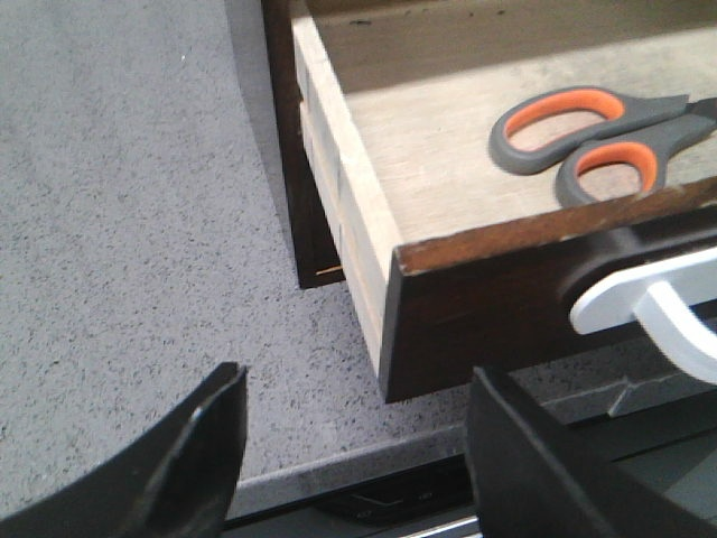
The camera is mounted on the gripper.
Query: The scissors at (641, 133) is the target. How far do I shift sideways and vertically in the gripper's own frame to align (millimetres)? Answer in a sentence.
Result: The in-plane displacement from the gripper axis to the scissors at (641, 133) amounts to 135 mm right and 30 mm up.
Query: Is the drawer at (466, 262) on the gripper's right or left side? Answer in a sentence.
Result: Relative to my fingers, the drawer at (466, 262) is on my right.
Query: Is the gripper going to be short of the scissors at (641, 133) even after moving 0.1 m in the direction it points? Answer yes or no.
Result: yes
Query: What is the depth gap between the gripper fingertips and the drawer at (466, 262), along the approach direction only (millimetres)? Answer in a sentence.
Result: Ignoring sideways offset, the drawer at (466, 262) is ahead of the fingertips along the tool axis by 28 mm.
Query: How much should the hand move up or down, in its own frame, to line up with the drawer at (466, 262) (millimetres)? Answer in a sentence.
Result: The TCP, moving up or down in gripper coordinates to center on the drawer at (466, 262), needs to go 20 mm up.
